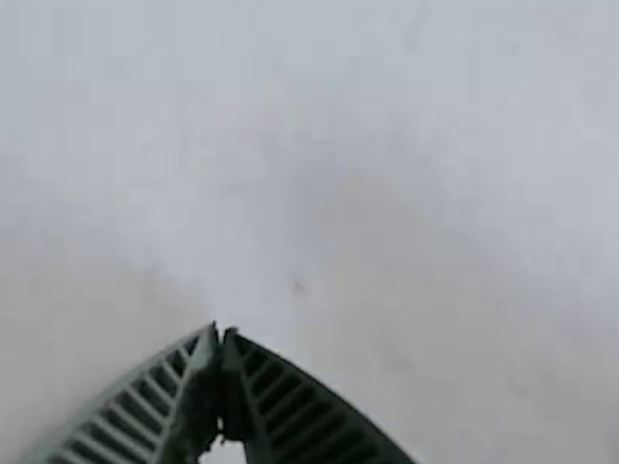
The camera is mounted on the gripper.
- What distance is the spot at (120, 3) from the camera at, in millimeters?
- I'd say 156 millimeters.
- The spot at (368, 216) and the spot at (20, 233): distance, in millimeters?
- My estimate is 76 millimeters.
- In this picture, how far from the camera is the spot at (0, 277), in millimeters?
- Somewhere near 147 millimeters.
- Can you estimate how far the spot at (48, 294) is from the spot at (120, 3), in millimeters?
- About 68 millimeters, straight-line.
